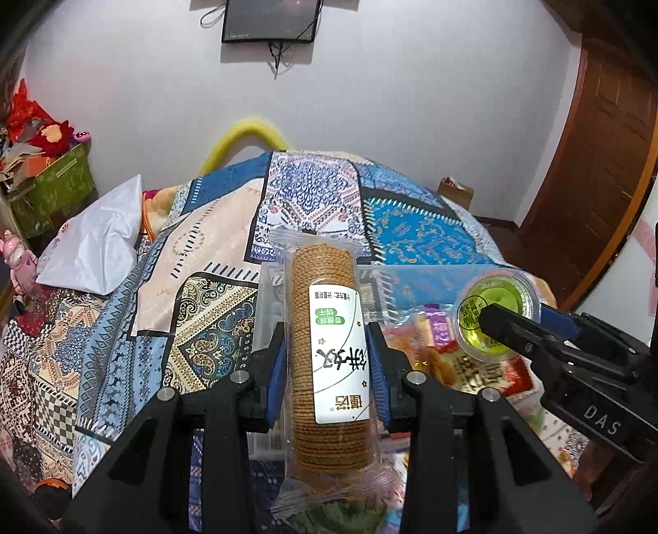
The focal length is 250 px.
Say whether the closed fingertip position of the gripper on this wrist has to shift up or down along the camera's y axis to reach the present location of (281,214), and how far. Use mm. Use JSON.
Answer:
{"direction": "up", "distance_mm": 107}

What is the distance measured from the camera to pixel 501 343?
0.109 metres

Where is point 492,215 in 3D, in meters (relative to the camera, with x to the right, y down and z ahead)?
(1.308, -0.399, 1.699)

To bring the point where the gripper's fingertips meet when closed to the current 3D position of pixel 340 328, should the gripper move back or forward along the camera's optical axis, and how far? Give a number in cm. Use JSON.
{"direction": "back", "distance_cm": 3.3}

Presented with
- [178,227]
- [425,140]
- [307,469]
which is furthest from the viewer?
[425,140]

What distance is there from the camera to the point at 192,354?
0.749ft

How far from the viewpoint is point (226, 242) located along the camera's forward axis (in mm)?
310

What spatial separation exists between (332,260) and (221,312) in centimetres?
19.9

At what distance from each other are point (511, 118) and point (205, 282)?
1843mm

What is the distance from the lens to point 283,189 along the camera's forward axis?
381mm

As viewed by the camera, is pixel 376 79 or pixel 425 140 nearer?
pixel 376 79

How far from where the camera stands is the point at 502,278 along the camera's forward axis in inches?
5.06

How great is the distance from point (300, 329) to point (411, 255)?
26.8 cm

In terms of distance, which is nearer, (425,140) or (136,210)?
(136,210)

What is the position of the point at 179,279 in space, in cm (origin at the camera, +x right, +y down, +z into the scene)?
(-18.1, 1.7, 26.6)

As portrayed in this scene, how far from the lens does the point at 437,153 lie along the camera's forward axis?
50.36 inches

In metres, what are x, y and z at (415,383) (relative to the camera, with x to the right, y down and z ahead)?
(0.028, 0.038, 0.073)

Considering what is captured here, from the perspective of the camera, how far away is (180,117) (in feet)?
2.939

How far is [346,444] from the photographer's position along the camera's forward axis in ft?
0.255

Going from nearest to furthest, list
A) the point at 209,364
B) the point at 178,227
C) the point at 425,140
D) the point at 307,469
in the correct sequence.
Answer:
the point at 307,469 < the point at 209,364 < the point at 178,227 < the point at 425,140

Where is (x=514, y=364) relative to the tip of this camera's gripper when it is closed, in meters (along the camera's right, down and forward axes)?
(0.150, 0.045, 0.023)

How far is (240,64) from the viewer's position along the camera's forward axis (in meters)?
0.799

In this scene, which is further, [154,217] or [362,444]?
[154,217]

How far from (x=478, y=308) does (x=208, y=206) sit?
0.441m

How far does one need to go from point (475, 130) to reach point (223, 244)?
1.551 metres

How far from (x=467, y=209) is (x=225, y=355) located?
133.6 cm

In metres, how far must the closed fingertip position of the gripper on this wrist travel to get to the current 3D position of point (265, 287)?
0.091
